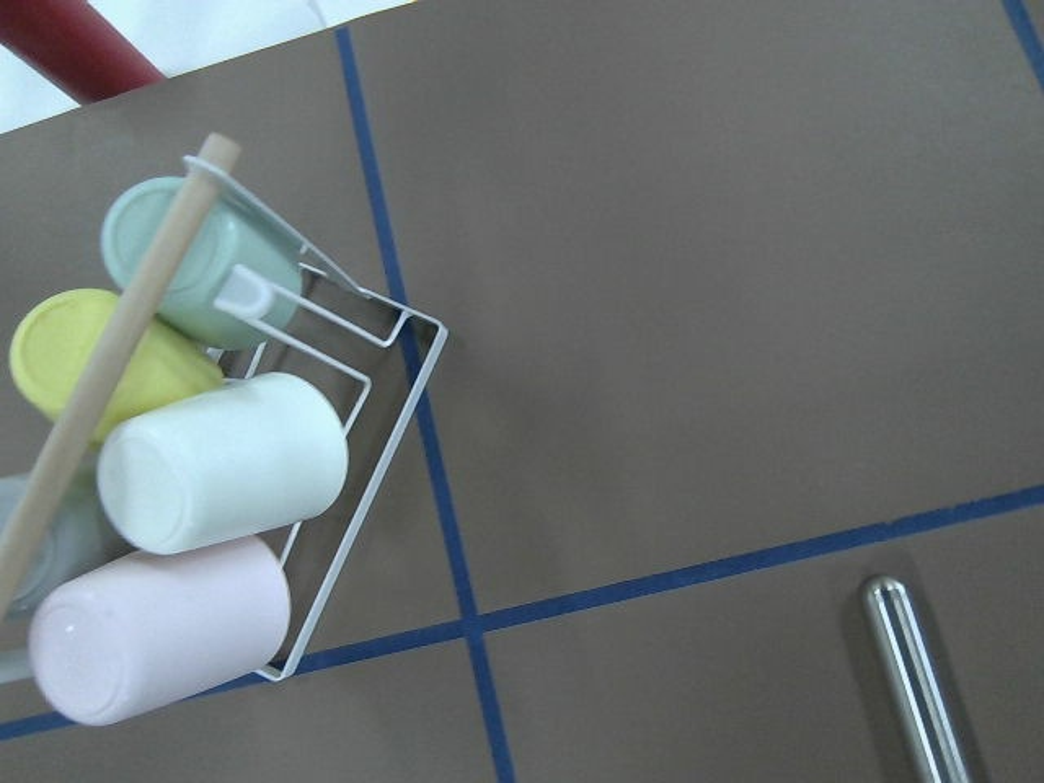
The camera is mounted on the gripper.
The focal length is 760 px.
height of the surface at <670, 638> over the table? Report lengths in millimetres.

0

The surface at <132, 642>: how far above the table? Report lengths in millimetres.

159

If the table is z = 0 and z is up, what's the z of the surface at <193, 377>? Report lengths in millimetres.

122

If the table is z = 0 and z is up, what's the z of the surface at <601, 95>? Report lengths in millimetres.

0

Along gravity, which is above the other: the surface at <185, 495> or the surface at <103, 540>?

surface at <185, 495>

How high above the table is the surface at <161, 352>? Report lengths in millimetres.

137

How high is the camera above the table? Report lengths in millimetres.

433

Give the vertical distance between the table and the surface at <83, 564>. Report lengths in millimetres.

142

